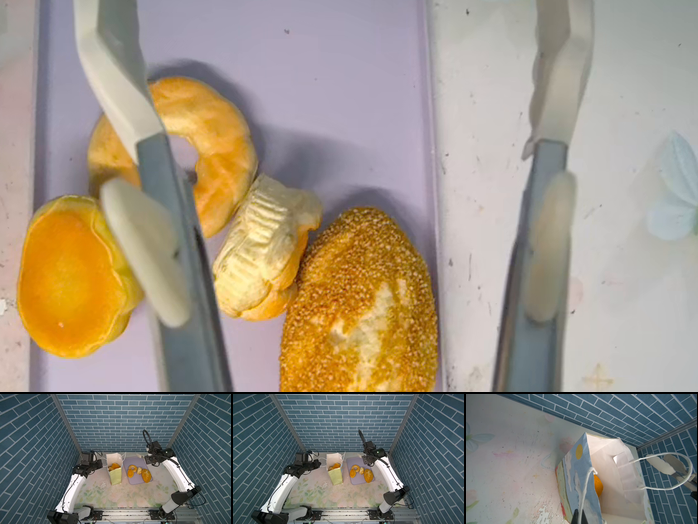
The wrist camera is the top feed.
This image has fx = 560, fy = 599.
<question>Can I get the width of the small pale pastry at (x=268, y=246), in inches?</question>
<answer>1.7 in</answer>
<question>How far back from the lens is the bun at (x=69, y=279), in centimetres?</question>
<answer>32.0 cm</answer>
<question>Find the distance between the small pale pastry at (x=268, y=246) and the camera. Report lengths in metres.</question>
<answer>0.308 m</answer>
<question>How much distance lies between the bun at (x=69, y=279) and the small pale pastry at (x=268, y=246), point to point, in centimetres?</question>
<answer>11.8 cm</answer>
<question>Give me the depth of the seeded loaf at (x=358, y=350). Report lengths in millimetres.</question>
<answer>329 mm</answer>
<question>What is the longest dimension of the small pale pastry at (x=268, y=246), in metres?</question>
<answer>0.076 m</answer>
